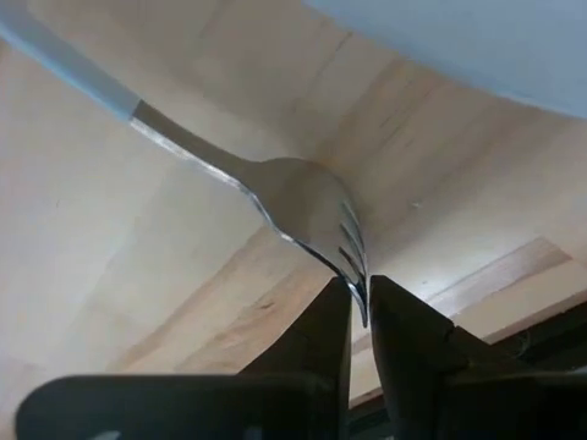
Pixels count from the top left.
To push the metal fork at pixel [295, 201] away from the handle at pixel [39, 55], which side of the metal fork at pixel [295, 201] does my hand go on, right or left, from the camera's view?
left
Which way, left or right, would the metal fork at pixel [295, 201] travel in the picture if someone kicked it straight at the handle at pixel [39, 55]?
left
